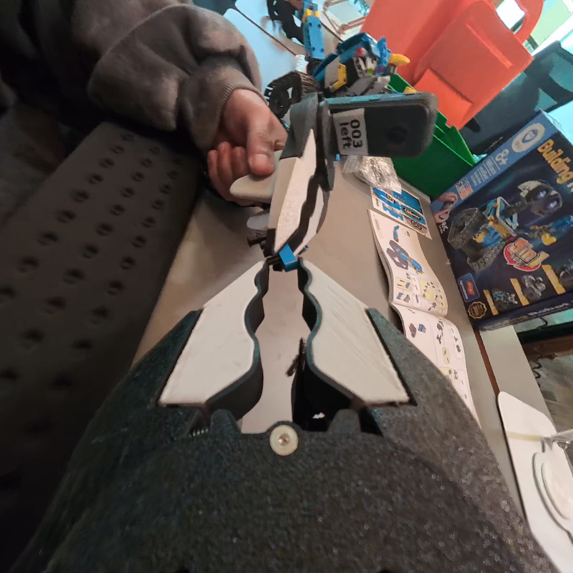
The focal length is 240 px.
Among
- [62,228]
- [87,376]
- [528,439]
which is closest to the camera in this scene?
[87,376]

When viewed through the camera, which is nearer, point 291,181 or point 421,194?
point 291,181

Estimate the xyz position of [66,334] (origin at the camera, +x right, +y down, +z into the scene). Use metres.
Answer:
(-0.132, 0.029, 0.144)

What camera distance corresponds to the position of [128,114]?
0.746 feet

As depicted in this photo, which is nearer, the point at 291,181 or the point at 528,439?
the point at 291,181

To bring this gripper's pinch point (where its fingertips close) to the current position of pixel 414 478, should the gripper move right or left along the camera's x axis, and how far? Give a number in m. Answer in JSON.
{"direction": "right", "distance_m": 0.025}

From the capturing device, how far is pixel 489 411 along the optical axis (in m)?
0.35

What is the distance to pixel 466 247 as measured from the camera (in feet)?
1.57

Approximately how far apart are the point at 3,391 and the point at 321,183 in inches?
9.60

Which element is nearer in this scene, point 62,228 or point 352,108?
point 62,228

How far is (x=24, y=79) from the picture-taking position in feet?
0.82

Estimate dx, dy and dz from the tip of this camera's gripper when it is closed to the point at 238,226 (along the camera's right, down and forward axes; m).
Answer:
(-0.054, -0.052, 0.119)

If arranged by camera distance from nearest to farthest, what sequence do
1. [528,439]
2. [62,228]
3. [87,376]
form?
1. [87,376]
2. [62,228]
3. [528,439]

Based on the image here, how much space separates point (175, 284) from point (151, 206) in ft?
0.23

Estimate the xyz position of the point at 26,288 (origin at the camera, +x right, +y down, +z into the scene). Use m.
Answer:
(-0.155, 0.001, 0.144)

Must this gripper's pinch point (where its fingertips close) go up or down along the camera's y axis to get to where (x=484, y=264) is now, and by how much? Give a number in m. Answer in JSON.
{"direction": "up", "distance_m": 0.025}

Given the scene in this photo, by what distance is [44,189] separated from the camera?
17.1 centimetres

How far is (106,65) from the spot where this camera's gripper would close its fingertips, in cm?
23.3

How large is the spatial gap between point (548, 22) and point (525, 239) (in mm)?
6706

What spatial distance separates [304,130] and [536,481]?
52.5 centimetres

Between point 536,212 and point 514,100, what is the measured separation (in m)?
1.04

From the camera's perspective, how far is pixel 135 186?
207 mm

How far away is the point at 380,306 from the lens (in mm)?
336

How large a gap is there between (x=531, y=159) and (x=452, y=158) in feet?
0.46

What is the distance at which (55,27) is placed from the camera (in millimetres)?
221

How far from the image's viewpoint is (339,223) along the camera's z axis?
37.2 cm

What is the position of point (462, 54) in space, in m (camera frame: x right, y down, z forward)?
(0.393, -0.516, 0.536)
